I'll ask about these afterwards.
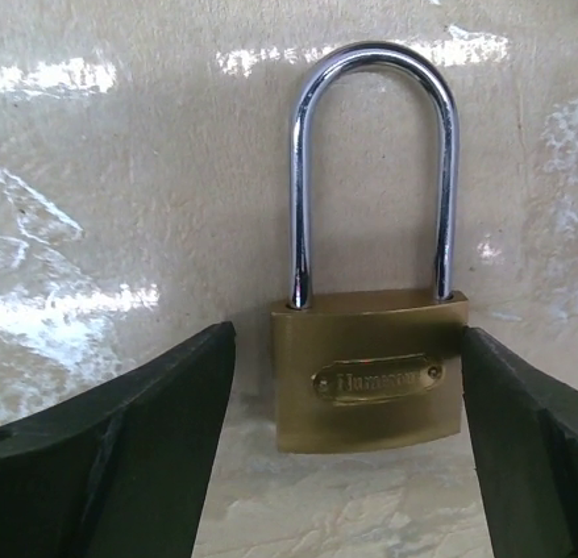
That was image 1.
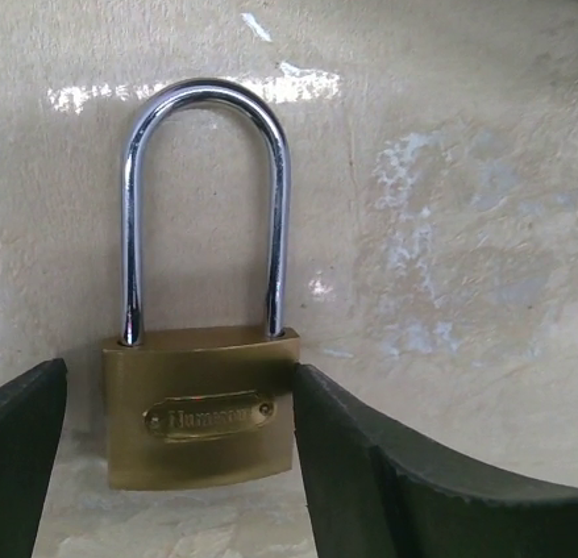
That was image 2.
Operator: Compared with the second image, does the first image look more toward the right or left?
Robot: left
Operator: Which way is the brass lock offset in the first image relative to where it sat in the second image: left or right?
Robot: right
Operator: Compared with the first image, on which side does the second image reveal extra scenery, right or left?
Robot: right
